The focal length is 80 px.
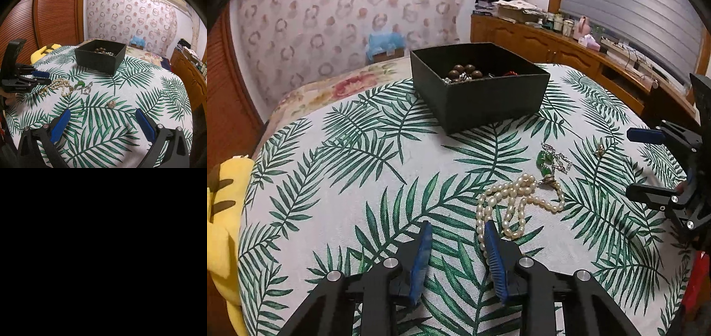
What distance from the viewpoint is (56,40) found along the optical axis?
2.593 ft

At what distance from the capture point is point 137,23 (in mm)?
1279

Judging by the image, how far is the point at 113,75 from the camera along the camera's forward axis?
214 mm

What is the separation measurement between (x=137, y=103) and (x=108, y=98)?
0.210 ft

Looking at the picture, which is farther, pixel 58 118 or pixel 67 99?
pixel 67 99

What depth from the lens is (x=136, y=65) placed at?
25.5 cm

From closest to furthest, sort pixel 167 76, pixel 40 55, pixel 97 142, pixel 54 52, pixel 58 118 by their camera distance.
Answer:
pixel 58 118 → pixel 97 142 → pixel 167 76 → pixel 54 52 → pixel 40 55

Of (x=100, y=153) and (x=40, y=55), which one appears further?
(x=40, y=55)

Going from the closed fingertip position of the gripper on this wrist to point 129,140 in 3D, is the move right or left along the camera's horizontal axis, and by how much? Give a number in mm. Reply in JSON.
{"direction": "right", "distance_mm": 42}

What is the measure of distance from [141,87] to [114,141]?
144mm

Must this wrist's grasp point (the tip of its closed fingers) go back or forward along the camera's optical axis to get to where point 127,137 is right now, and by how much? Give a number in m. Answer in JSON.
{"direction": "back", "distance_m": 0.019}

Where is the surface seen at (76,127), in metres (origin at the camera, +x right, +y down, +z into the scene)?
(-0.047, 0.070, 0.121)

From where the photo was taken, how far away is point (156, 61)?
91.8cm

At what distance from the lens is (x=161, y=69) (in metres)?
0.247

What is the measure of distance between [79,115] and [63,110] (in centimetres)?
3.8

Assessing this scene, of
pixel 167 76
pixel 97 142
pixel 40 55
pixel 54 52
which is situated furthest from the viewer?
pixel 40 55

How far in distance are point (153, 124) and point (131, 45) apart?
1884 millimetres

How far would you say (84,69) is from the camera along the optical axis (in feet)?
0.764

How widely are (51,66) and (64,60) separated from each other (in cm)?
5.7

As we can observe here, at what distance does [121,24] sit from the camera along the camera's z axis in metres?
1.434

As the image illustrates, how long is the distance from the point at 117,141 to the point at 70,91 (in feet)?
0.471

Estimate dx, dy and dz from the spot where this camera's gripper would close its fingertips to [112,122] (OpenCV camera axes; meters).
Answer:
(0.015, 0.025, 0.000)

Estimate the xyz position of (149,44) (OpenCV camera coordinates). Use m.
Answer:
(1.124, -1.046, 1.497)

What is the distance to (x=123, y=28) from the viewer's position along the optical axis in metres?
1.497

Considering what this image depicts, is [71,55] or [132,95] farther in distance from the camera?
[71,55]

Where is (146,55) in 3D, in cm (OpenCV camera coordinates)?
(65.0, -47.1, 99.6)

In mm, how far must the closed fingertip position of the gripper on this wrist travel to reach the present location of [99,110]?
20
